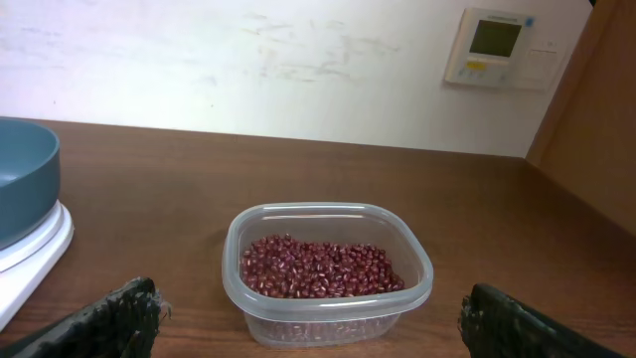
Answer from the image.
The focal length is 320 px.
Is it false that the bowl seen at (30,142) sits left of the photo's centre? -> no
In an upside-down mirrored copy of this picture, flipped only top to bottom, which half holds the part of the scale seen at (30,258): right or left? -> left
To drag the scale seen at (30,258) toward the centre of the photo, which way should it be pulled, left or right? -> right
